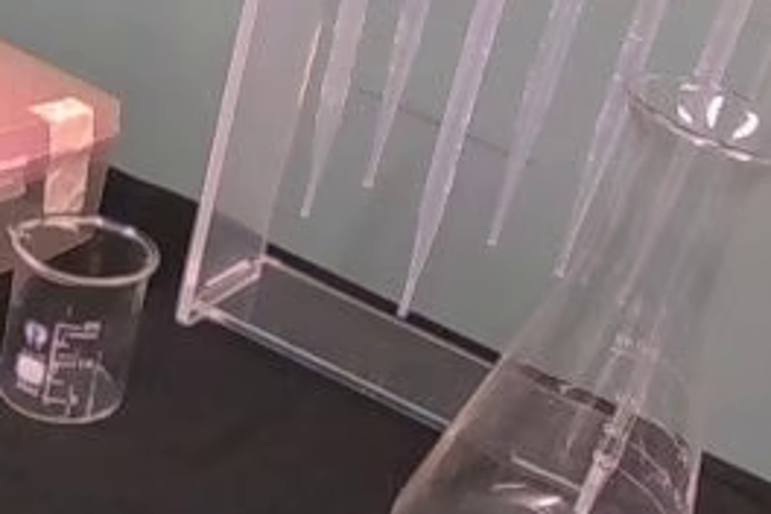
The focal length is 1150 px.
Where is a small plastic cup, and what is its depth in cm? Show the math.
Pixel: (86, 267)
Edges: (70, 420), (86, 217)
Apparent size = √((86 − 70)² + (420 − 217)²) = 204 px
Physical size ≈ 6.0 cm
Distance = focal length × physical size ÷ apparent size = 1150 × 6.0 ÷ 204 = 33.8 cm
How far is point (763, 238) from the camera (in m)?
0.662
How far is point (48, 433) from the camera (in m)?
0.325
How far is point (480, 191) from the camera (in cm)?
69.3
